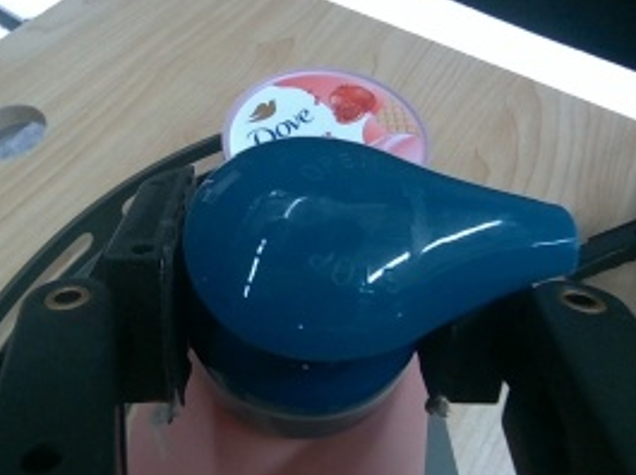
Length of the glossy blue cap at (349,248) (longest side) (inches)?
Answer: roughly 1.8 in
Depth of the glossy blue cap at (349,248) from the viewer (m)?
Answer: roughly 0.074 m
